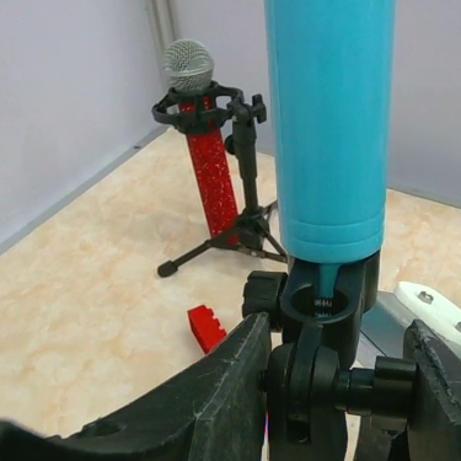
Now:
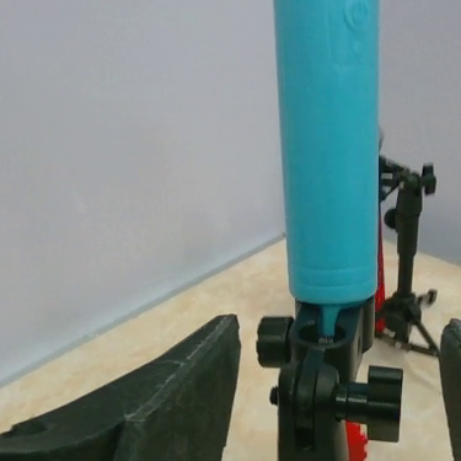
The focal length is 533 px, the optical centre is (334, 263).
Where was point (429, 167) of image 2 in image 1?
[258, 98]
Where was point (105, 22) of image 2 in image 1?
out of view
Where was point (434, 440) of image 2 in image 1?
hidden
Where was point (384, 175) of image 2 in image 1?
[218, 104]
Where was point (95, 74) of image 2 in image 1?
out of view
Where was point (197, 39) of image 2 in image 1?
out of view
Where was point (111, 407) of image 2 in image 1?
on the gripper
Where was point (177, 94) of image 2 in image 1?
out of view
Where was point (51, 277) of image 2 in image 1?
out of view
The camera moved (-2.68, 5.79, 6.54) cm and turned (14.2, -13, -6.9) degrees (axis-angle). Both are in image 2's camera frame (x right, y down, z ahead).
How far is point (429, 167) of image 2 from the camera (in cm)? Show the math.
In image 1: (258, 98)
Lens distortion: small
Without the rotation = (258, 98) rotated by (-14.2, 13, 6.9) degrees = (392, 235)
Disparity in y = 235 - 167 = 68 px
Pixels from centre = 235 - 263 = -28 px
Depth = (focal length * move down - pixels from centre * move ahead) / disparity = (533 * 5.79 - (-28) * 6.54) / 68 = (3086.07 - (-183.12)) / 68 = 3269.19 / 68 = 48.1 cm
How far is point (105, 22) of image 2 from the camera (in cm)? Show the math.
In image 1: out of view, so can't triangulate
Depth by eye: about 53.8 cm
